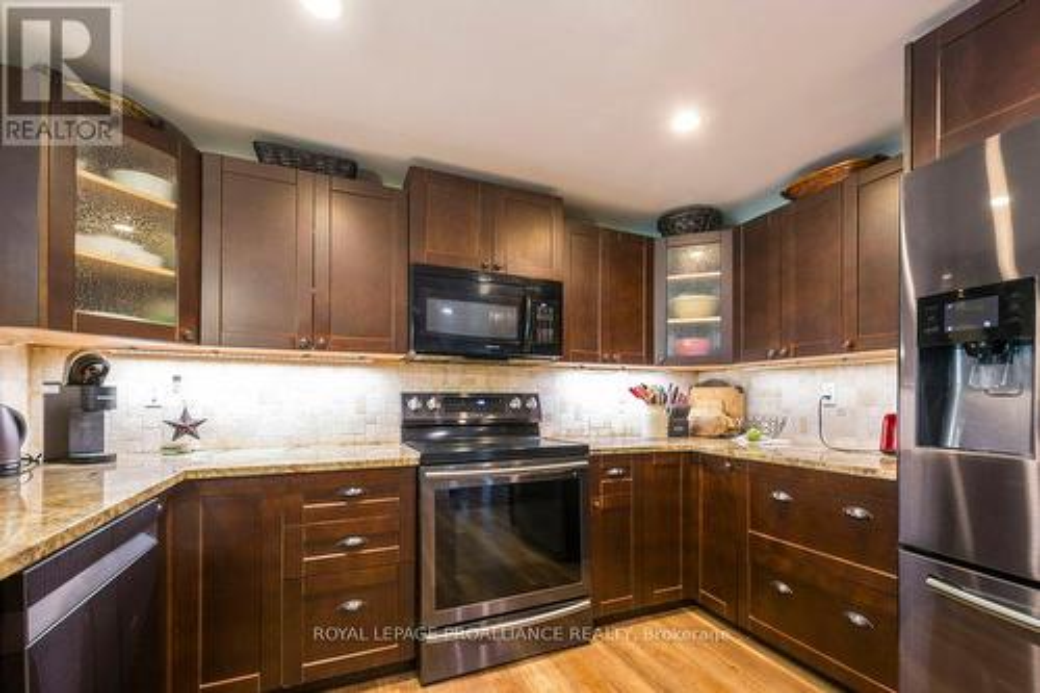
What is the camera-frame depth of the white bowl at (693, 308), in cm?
296.5
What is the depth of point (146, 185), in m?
1.816
